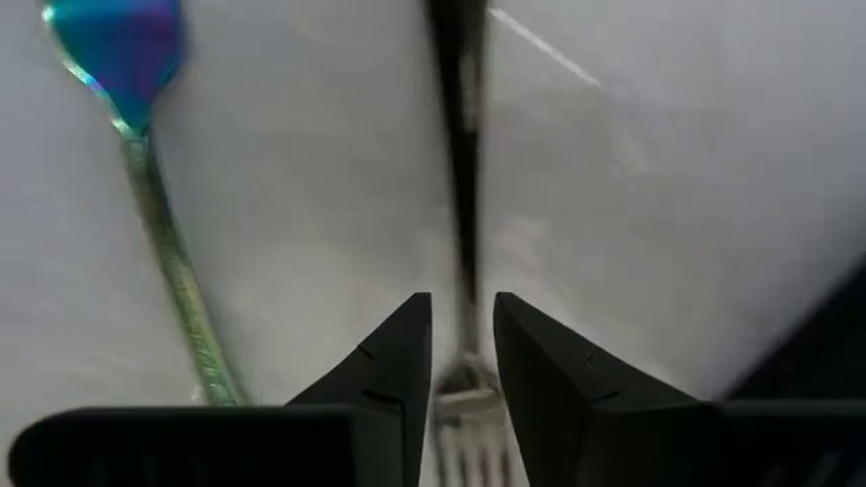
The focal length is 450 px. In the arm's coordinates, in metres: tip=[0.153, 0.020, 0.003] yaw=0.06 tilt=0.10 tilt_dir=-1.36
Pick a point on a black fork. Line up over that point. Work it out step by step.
Black fork: at (460, 176)
Where the gripper would land: (466, 276)
Error right in the image: about -0.003 m
Error up in the image: about 0.029 m
Image right, in the arm's axes = (cos(yaw), sin(yaw)) = (cos(0.06), sin(0.06)) = (0.998, 0.060)
Image up, in the arm's axes = (-sin(yaw), cos(yaw)) = (-0.060, 0.998)
Move = error right * image right + error up * image up = -0.003 * (0.998, 0.060) + 0.029 * (-0.060, 0.998) = (-0.005, 0.029) m
New position = tip + move = (0.153, 0.020) + (-0.005, 0.029) = (0.148, 0.049) m
Length of the move = sqrt((-0.005)^2 + 0.029^2) = 0.029 m
Already lined up (within 0.02 m)? 0.029 >= 0.02, so no
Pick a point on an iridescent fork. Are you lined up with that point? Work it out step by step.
Iridescent fork: at (142, 161)
Where the gripper would land: (466, 276)
Error right in the image: about -0.077 m
Error up in the image: about 0.037 m
Image right, in the arm's axes = (cos(yaw), sin(yaw)) = (cos(0.06), sin(0.06)) = (0.998, 0.060)
Image up, in the arm's axes = (-sin(yaw), cos(yaw)) = (-0.060, 0.998)
Move = error right * image right + error up * image up = -0.077 * (0.998, 0.060) + 0.037 * (-0.060, 0.998) = (-0.079, 0.032) m
New position = tip + move = (0.153, 0.020) + (-0.079, 0.032) = (0.074, 0.052) m
Length of the move = sqrt((-0.079)^2 + 0.032^2) = 0.085 m
Lined up (within 0.02 m)? 0.085 >= 0.02, so no
